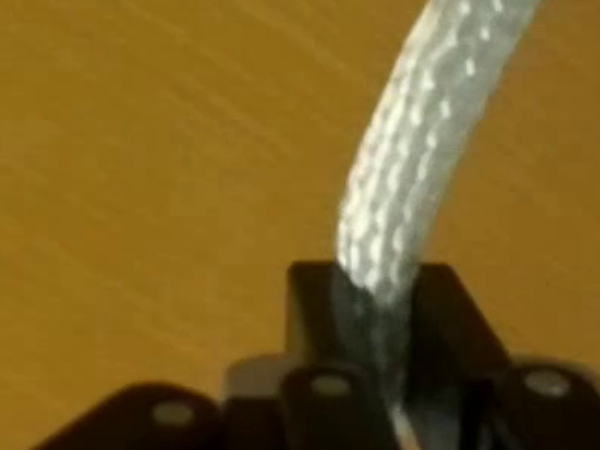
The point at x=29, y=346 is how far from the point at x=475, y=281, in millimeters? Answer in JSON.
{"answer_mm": 103}

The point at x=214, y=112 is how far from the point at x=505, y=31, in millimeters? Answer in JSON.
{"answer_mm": 91}

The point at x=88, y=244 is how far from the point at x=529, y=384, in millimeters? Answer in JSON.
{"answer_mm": 133}

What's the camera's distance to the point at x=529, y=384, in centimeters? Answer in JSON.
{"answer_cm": 13.3}

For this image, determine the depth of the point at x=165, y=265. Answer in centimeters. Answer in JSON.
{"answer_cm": 24.8}

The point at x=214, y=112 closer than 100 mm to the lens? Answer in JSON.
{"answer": false}

